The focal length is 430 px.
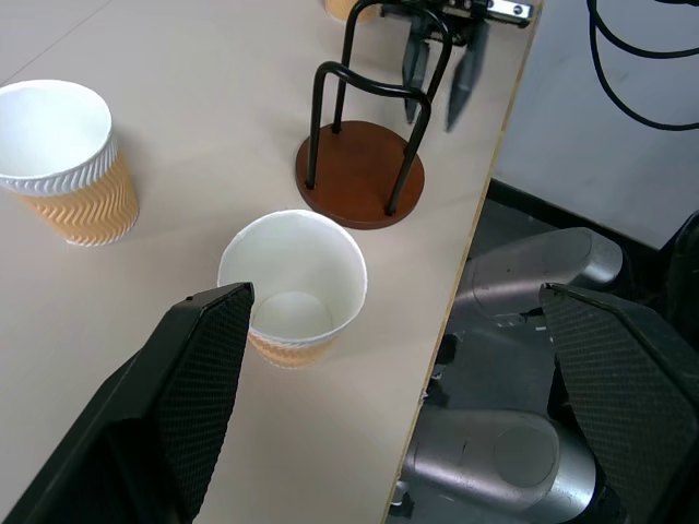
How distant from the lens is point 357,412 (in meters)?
0.276

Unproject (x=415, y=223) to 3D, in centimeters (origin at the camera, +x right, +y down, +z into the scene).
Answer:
(5.3, -3.2, 34.3)

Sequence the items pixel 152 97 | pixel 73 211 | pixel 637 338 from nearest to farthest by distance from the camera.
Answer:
1. pixel 637 338
2. pixel 73 211
3. pixel 152 97

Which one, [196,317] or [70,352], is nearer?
[196,317]

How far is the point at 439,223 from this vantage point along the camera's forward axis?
34.6 centimetres

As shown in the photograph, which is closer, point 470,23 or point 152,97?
point 470,23

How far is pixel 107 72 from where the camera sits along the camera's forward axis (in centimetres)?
37.7

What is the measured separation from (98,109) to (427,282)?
9.48 inches

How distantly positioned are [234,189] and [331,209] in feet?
0.259

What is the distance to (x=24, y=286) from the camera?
11.17 inches

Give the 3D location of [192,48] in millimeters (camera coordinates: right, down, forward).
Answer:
(-148, -204, 402)

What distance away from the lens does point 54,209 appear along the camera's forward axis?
0.241m

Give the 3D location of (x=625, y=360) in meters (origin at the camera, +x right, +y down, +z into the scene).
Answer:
(0.048, 0.017, 0.073)

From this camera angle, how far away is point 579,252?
446 millimetres

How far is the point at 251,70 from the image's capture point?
0.397 meters

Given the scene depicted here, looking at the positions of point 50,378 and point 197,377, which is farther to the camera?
point 50,378

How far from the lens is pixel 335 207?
33.1cm

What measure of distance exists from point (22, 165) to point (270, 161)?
167 mm

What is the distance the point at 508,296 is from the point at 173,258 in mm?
379

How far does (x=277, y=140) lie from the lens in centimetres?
36.4

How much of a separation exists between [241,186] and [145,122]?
0.104m

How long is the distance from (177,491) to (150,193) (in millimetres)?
303

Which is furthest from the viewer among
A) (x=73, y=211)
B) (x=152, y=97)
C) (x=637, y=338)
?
(x=152, y=97)
